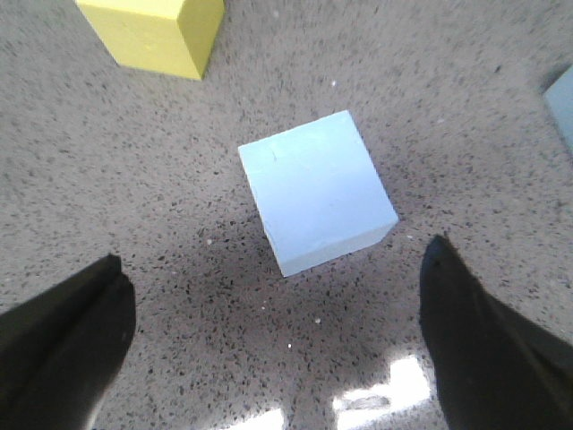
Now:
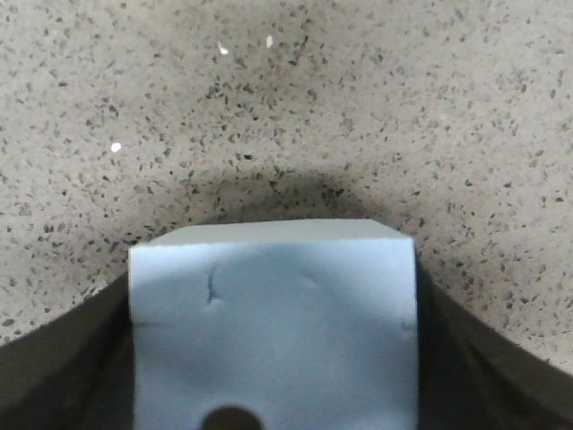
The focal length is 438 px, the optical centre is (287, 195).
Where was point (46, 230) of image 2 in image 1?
[172, 204]
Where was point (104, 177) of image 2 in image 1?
[196, 171]
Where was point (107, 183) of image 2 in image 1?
[199, 173]
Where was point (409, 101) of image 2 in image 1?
[341, 94]
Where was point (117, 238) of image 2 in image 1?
[209, 199]
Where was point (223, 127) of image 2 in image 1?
[250, 132]
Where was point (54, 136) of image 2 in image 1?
[168, 158]
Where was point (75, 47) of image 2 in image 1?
[170, 116]
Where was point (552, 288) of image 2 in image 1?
[453, 164]
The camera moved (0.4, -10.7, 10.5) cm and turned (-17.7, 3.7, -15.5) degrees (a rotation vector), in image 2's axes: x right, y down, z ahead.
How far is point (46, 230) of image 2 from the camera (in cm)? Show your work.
Same point in image 1: (172, 204)
Lens distortion: small
Corrected for the turn = (172, 204) rotated by (17.7, -3.7, 15.5) degrees = (155, 27)
Disparity in y = 27 − 230 = -203 px
Pixels from centre = 27 − 195 = -168 px
Depth = (focal length × move down − pixels from centre × move ahead) / disparity = (438 × (-10.7) − (-168) × 10.5) / (-203) = (-4686.6 − (-1764)) / (-203) = -2922.6 / (-203) = 14.4 cm
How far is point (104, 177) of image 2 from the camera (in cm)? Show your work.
Same point in image 1: (196, 171)
Lens distortion: small
Corrected for the turn = (196, 171) rotated by (17.7, -3.7, 15.5) degrees = (188, -2)
Disparity in y = -2 − 177 = -179 px
Pixels from centre = -2 − 195 = -197 px
Depth = (focal length × move down − pixels from centre × move ahead) / disparity = (438 × (-10.7) − (-197) × 10.5) / (-179) = (-4686.6 − (-2068.5)) / (-179) = -2618.1 / (-179) = 14.6 cm
